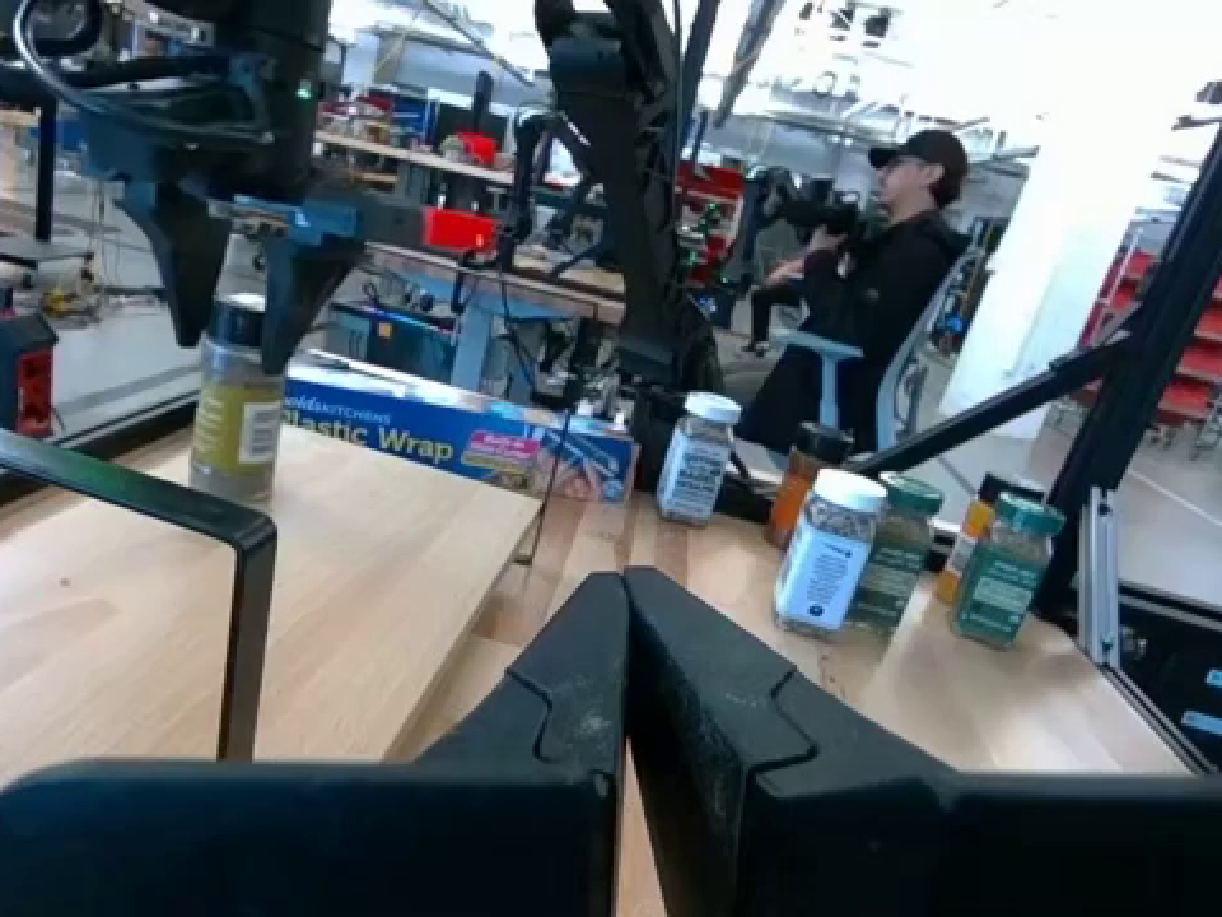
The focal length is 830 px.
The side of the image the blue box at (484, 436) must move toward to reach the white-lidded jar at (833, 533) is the right.
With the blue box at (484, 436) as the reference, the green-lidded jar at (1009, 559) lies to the right in the picture.
